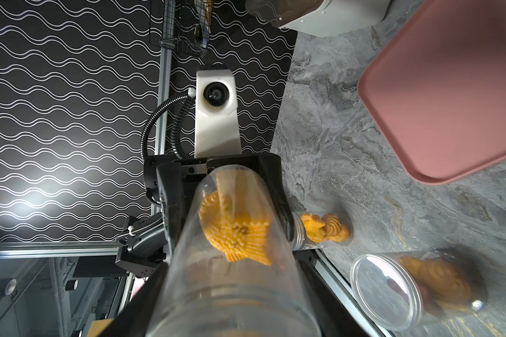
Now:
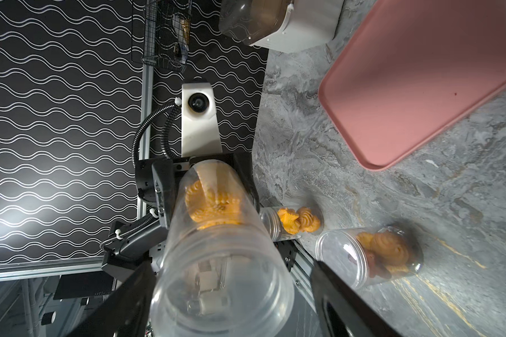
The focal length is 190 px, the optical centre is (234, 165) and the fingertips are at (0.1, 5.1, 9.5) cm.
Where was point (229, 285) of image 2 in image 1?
out of view
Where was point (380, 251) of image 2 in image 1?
[433, 284]
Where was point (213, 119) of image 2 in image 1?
[233, 114]
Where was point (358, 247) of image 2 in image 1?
[410, 279]
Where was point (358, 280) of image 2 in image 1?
[409, 322]
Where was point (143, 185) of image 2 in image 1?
[152, 185]
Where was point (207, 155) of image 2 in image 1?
[227, 157]
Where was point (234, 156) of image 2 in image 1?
[260, 159]
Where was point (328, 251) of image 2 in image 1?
[367, 278]
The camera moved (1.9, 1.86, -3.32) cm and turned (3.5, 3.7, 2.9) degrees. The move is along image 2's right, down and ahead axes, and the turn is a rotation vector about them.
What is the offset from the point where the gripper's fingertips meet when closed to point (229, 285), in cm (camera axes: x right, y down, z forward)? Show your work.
In image 1: out of view, so can't triangulate
Estimated depth ≈ 8.6 cm
Right of the camera ≈ -0.2 cm
Down from the camera ≈ 5.0 cm
From the fingertips = (right, down, depth) - fingertips = (-0.2, 5.0, 8.6) - (0.1, 5.1, 9.5) = (-0.3, -0.1, -0.9) cm
Between the fingers? yes
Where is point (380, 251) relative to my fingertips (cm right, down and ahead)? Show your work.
In image 1: (433, 284)
Lens distortion: small
Corrected for the turn = (433, 284) rotated by (-3.5, -3.7, -2.9) degrees = (421, 283)
Disparity in x = 421 - 380 = 41 px
Pixels from centre = 421 - 234 = 187 px
Depth = (focal length · move right - pixels from centre · move ahead) / disparity = (190 · 1.9 - 187 · (-3.32)) / 41 = (361 - (-620.84)) / 41 = 981.84 / 41 = 23.9 cm
Right of the camera ≈ 18.5 cm
Down from the camera ≈ 10.2 cm
From the fingertips = (right, down, depth) - fingertips = (18.5, 10.2, 23.9) - (0.1, 5.1, 9.5) = (18.4, 5.1, 14.4) cm
Between the fingers? no
